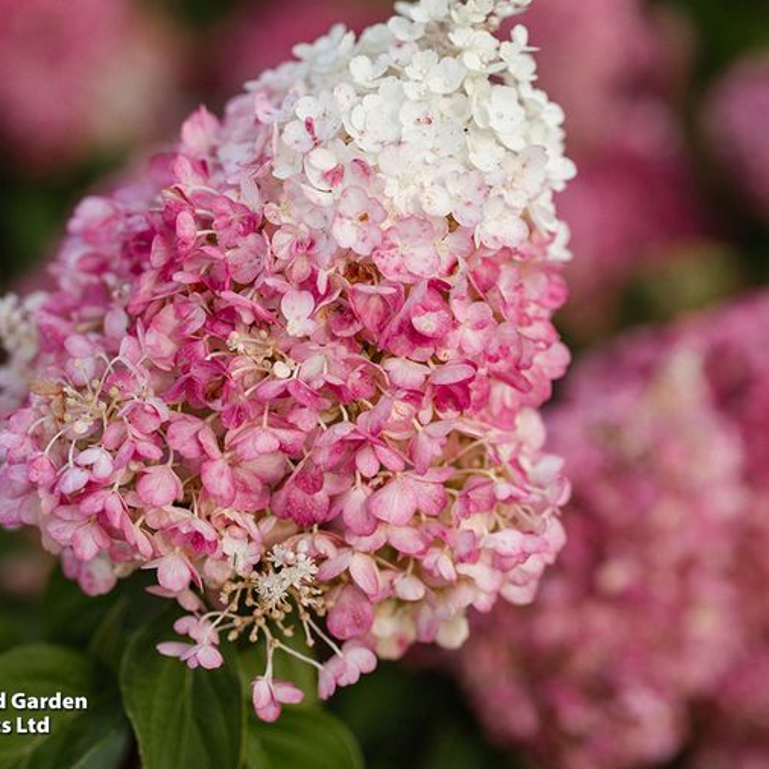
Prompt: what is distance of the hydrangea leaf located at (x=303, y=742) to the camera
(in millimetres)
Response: 587 mm.

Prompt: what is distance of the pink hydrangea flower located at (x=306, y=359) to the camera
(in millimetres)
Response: 515 mm.

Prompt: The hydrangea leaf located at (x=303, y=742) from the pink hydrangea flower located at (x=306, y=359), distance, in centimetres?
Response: Somewhere around 13.1 cm.

